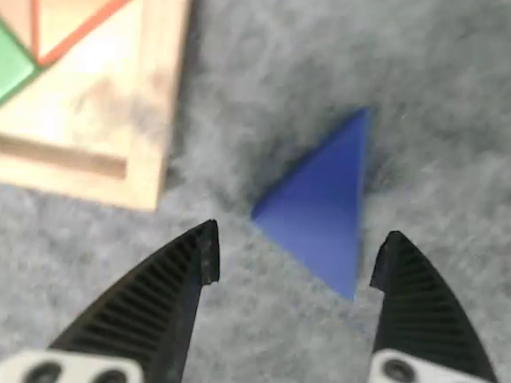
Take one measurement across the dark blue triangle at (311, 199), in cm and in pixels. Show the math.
Real size ≈ 3.1 cm
Endpoints: (262, 196), (360, 203)
Size in pixels = sqrt((360 - 262)^2 + (203 - 196)^2) = 98 px
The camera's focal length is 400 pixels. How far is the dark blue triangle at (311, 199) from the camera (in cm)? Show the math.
Distance from the camera = focal length * real size / size in pixels = 400 * 3.1 / 98 = 12.7 cm
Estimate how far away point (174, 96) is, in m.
0.11
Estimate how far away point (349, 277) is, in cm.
13.7
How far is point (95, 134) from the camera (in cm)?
11.9
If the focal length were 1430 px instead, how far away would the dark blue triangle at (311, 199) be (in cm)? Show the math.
Distance from the camera = focal length * real size / size in pixels = 1430 * 3.1 / 98 = 45.2 cm
